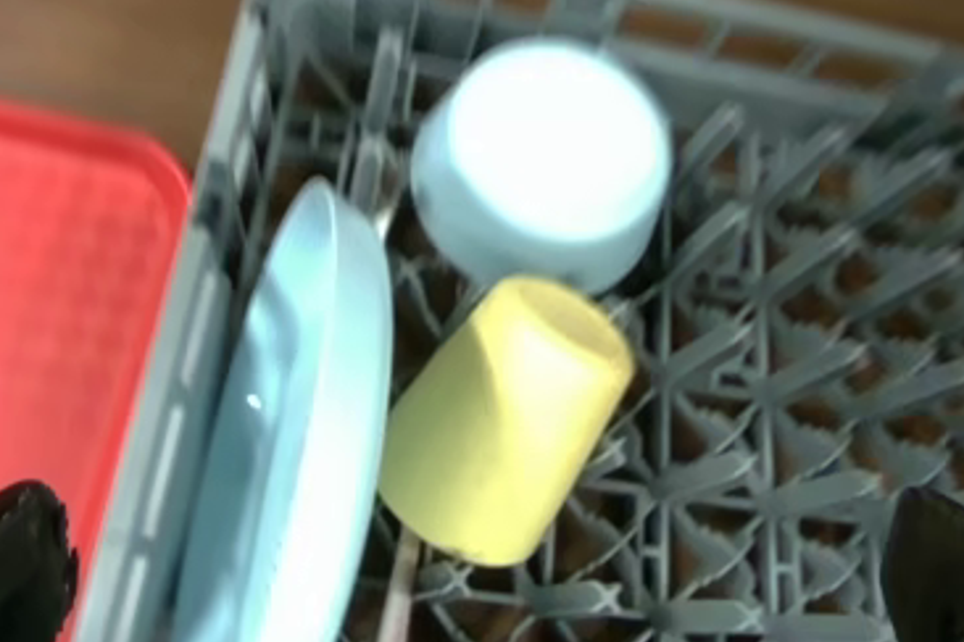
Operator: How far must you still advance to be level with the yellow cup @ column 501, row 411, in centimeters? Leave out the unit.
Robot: 15.9
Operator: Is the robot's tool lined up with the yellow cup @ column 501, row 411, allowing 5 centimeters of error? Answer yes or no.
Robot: no
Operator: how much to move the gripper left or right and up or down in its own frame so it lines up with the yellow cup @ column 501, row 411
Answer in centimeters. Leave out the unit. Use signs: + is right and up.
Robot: 0.8, -10.6
